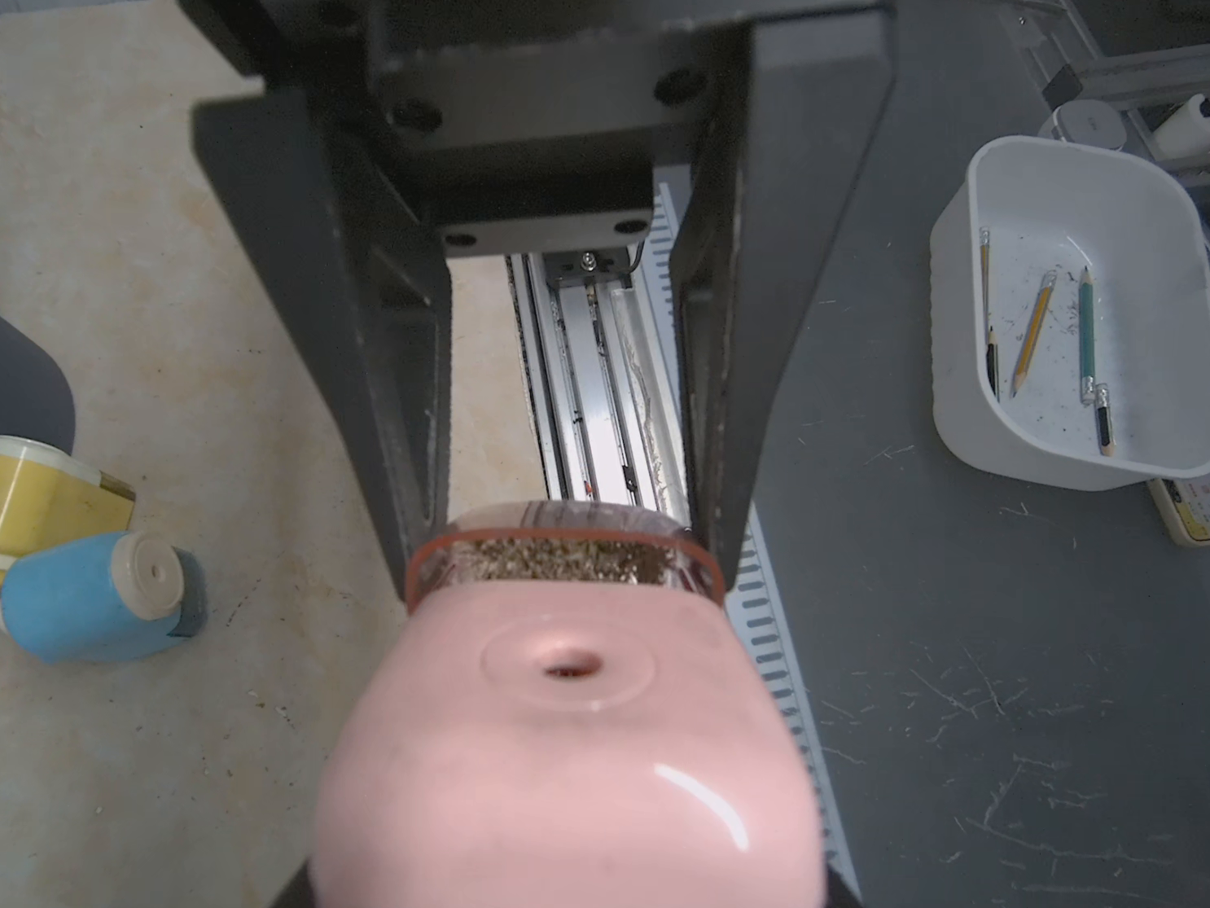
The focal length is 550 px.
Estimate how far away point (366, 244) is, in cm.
8.5
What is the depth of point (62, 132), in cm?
45.3
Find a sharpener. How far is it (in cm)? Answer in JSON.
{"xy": [558, 770], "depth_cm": 5.2}
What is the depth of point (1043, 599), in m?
0.367
